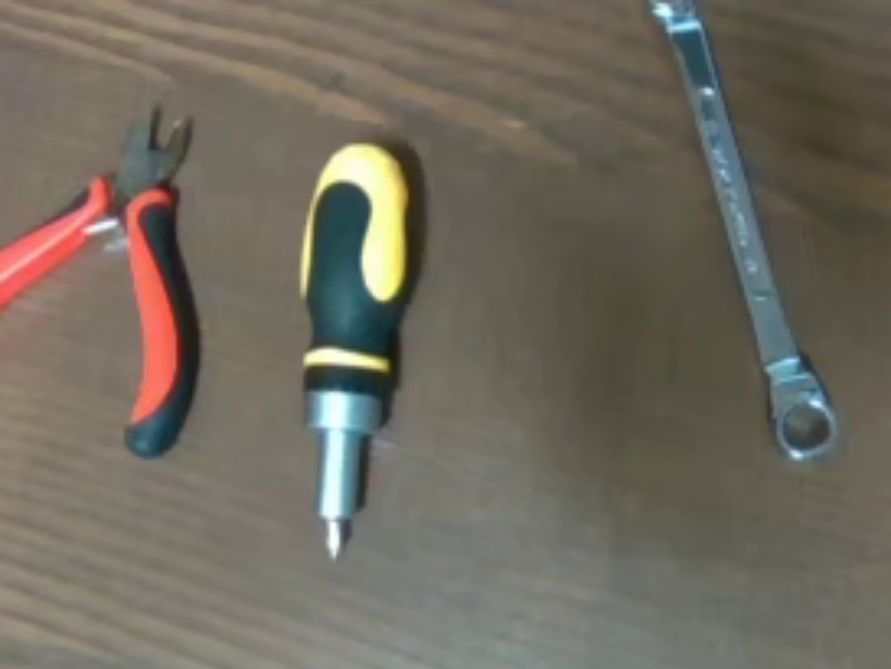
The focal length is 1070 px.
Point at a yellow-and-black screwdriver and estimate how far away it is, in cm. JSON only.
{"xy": [354, 246], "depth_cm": 30.3}
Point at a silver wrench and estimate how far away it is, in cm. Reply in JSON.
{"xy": [804, 416], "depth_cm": 32.0}
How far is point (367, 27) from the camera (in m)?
0.345
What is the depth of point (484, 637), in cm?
31.1
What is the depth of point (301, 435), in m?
0.322
